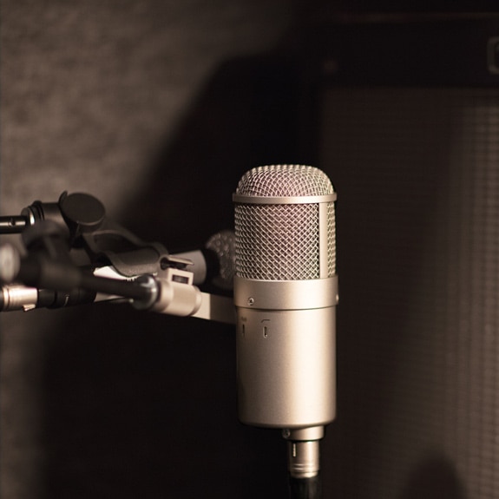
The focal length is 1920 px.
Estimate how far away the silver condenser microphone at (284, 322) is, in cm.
112.2
